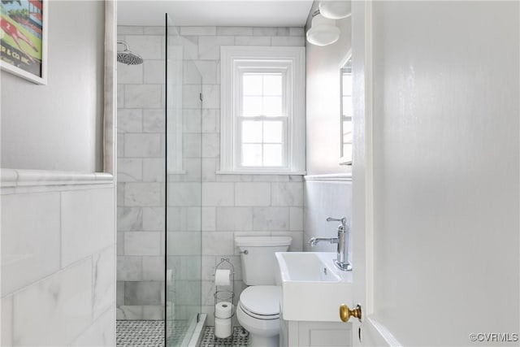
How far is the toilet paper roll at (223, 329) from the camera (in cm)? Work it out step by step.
Opposite edges: (222, 318), (222, 339)
True size ≈ 15.9 cm
Size in the image = 339 - 318 = 21 px
Focal length ≈ 330 px
Distance from the camera = focal length · true size / size in the image = 330 · 15.9 / 21 = 249.9 cm
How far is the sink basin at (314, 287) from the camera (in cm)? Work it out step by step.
Opposite edges: (281, 287), (352, 287)
True size ≈ 29.9 cm
Size in the image = 352 - 281 = 71 px
Distance from the camera = focal length · true size / size in the image = 330 · 29.9 / 71 = 139.0 cm
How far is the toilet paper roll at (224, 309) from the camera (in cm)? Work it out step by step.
Opposite edges: (214, 310), (233, 310)
True size ≈ 14.3 cm
Size in the image = 233 - 214 = 19 px
Distance from the camera = focal length · true size / size in the image = 330 · 14.3 / 19 = 248.4 cm
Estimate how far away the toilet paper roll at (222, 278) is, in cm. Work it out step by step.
Opposite edges: (222, 269), (222, 286)
True size ≈ 13.6 cm
Size in the image = 286 - 269 = 17 px
Distance from the camera = focal length · true size / size in the image = 330 · 13.6 / 17 = 264.0 cm
